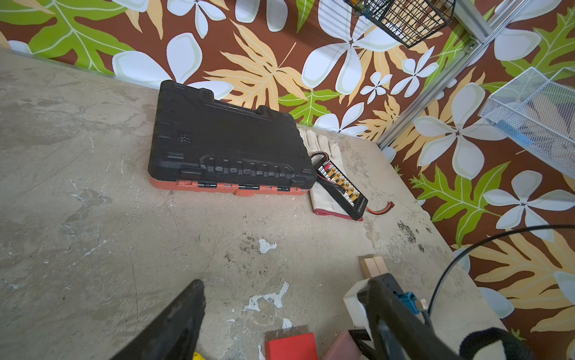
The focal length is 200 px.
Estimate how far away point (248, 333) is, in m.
0.23
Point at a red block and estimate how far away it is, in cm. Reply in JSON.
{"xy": [292, 348], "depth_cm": 23.1}
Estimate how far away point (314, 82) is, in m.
0.54
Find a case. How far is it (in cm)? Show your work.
Pixel: (224, 148)
Opposite edges: (153, 132), (308, 155)
Apparent size = sqrt((308 - 153)^2 + (155 - 132)^2) = 157 px
Actual size ≈ 25.3 cm
Depth = focal length * actual size / apparent size = 200 * 25.3 / 157 = 32.2 cm
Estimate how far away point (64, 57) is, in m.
0.36
